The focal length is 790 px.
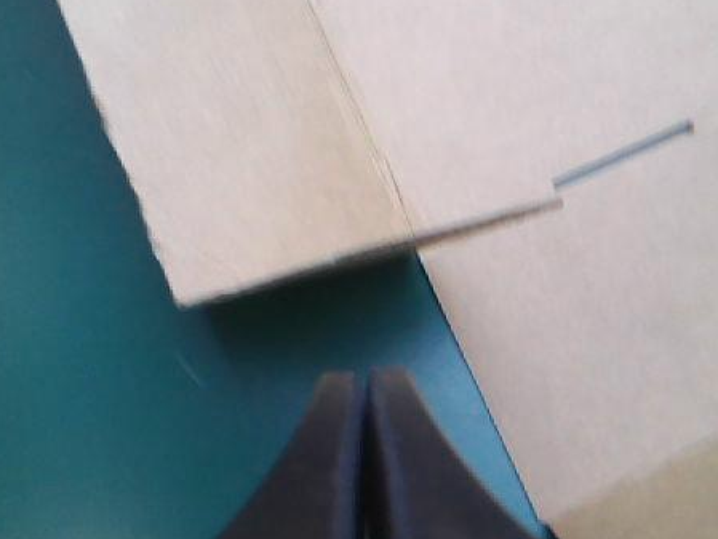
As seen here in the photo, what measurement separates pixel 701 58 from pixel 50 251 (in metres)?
0.265

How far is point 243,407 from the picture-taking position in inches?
11.40

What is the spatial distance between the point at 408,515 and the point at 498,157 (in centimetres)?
24.0

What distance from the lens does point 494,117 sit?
1.013 ft

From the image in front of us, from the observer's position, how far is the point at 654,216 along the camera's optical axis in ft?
0.976

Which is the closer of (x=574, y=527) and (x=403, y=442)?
(x=403, y=442)

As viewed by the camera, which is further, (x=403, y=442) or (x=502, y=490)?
(x=502, y=490)

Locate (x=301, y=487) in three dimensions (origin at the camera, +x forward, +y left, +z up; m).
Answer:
(0.086, 0.006, -0.023)

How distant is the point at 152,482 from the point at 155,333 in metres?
0.053

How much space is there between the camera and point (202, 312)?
0.978 ft

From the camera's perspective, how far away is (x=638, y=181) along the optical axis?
30.1 centimetres

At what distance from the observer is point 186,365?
0.294 meters

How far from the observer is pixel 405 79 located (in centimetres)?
31.4

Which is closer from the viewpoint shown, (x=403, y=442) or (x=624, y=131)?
(x=403, y=442)

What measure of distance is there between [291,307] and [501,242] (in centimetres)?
8.3

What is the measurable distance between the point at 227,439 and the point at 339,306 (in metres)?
0.062

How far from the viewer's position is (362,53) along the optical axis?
0.317 metres

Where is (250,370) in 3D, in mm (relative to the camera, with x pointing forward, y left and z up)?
(292, 40, -37)

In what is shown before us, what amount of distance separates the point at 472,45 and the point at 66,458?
22.0 cm

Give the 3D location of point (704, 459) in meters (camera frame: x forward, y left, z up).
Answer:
(0.278, -0.118, -0.065)

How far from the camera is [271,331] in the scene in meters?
0.295
